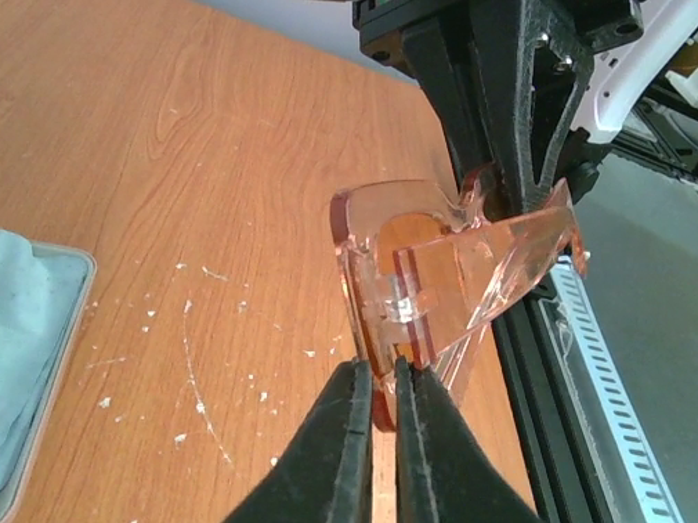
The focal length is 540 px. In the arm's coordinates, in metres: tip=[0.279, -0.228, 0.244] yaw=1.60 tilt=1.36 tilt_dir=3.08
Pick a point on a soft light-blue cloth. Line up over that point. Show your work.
Soft light-blue cloth: pixel (3, 317)
Going straight down, the gripper lands at: (383, 396)
Error right in the image ≈ -0.135 m
Error up in the image ≈ 0.139 m
Image right, in the arm's axes = (cos(yaw), sin(yaw)) = (cos(1.60), sin(1.60)) = (-0.029, 1.000)
Image up, in the arm's axes = (-sin(yaw), cos(yaw)) = (-1.000, -0.029)
Move = error right × image right + error up × image up = -0.135 × (-0.029, 1.000) + 0.139 × (-1.000, -0.029) = (-0.135, -0.139) m
Target = tip + move = (0.279, -0.228) + (-0.135, -0.139) = (0.144, -0.367) m
Length of the move = √((-0.135)² + (-0.139)²) = 0.194 m
Lined up to begin with (within 0.02 m)? 0.194 ≥ 0.02, so no
